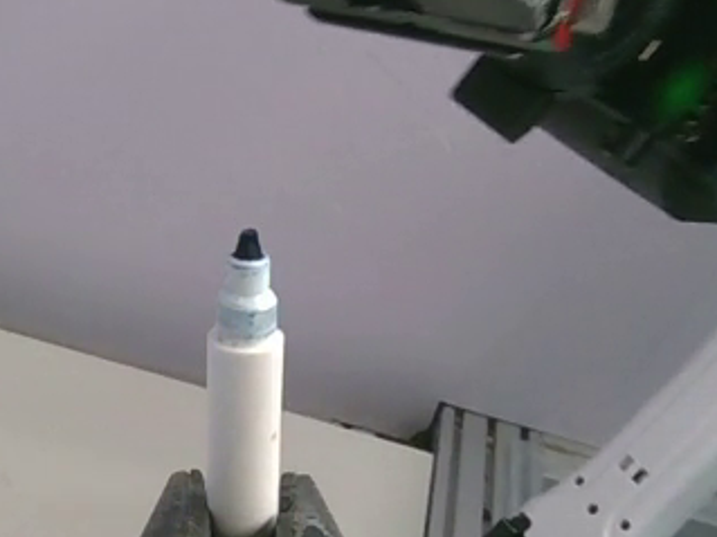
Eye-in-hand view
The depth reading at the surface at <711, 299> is 79.9 cm.
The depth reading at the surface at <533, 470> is 82.6 cm.
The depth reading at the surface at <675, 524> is 51.4 cm.
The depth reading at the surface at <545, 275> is 80.4 cm.
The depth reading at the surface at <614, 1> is 19.0 cm.
